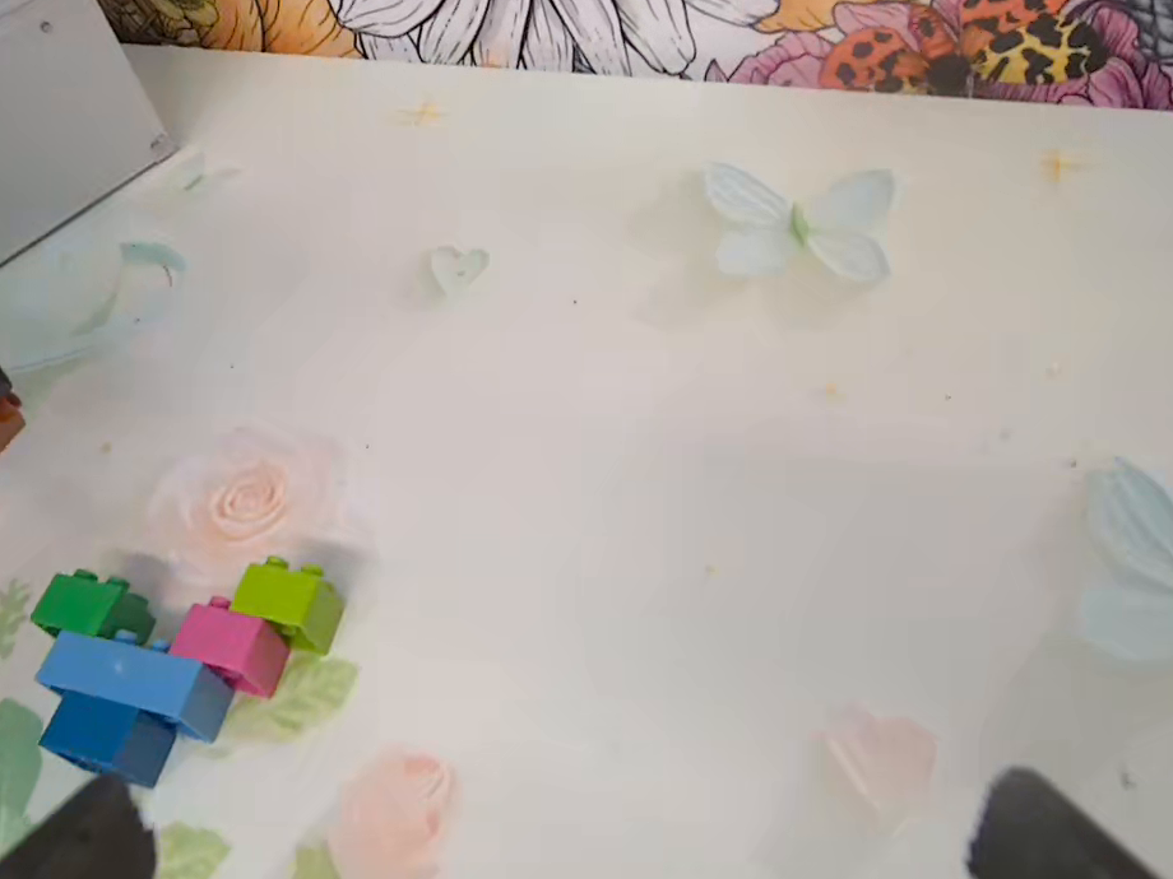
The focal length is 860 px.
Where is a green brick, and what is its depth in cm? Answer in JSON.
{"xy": [86, 605], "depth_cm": 33.8}
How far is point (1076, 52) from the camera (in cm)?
49.9
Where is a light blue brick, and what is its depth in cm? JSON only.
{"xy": [134, 677], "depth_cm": 31.7}
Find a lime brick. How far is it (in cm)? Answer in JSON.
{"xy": [291, 595], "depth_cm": 33.2}
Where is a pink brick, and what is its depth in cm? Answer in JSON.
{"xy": [233, 642], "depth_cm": 32.2}
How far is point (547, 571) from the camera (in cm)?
36.0
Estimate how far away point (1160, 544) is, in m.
0.339
